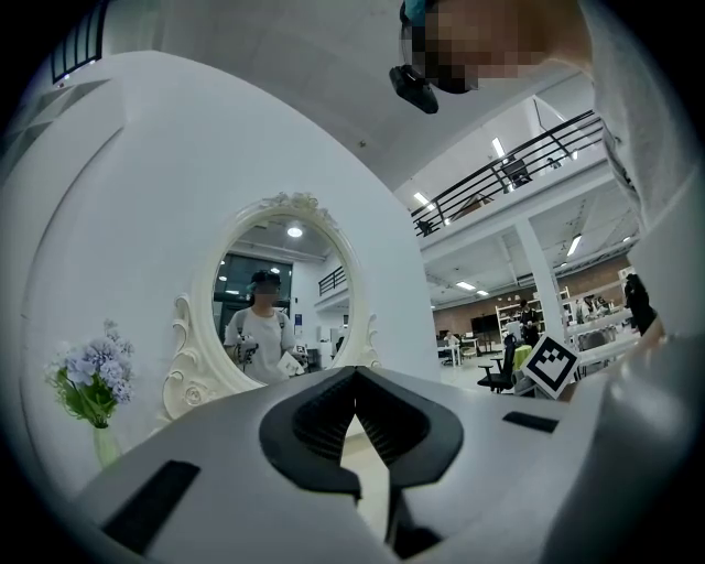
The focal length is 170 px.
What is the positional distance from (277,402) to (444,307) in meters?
7.782

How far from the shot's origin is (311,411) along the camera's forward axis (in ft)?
0.216

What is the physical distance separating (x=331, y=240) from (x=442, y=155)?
462.9 centimetres

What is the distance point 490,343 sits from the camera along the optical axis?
602.8cm

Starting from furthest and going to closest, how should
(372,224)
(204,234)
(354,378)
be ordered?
(372,224) → (204,234) → (354,378)

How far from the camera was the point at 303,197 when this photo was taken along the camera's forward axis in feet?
1.853

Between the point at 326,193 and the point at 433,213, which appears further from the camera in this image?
the point at 433,213

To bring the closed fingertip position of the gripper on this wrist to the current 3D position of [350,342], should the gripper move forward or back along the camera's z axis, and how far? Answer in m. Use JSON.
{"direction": "forward", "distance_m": 0.439}

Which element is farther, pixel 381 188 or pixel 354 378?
pixel 381 188

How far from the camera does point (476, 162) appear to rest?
3.172 metres

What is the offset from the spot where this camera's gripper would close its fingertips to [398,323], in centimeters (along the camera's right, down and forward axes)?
(20.5, 14.0, 63.7)

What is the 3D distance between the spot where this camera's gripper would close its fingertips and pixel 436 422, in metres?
0.067

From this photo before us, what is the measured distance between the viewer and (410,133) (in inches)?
120.44

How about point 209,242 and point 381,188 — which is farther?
point 381,188

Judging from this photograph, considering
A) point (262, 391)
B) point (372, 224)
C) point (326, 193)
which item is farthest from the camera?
point (372, 224)

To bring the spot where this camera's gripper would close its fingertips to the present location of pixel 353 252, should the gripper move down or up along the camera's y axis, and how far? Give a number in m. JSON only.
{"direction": "up", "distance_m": 0.170}

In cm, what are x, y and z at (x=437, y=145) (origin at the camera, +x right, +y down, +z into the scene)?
(210.1, -335.7, 314.5)

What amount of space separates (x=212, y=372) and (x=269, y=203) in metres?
0.521

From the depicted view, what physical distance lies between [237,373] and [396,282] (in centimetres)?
74.5

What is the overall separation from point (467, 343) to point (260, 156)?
8.866 m

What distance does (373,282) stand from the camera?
70.6 centimetres

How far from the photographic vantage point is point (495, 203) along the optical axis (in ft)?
7.518

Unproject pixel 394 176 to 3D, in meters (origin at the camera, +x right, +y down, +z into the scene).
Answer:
(1.175, -2.920, 4.083)

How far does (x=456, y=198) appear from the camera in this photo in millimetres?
3485

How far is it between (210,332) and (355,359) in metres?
0.424

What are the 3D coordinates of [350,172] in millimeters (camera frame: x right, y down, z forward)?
(-10, -676, 914)

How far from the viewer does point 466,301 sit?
6445mm
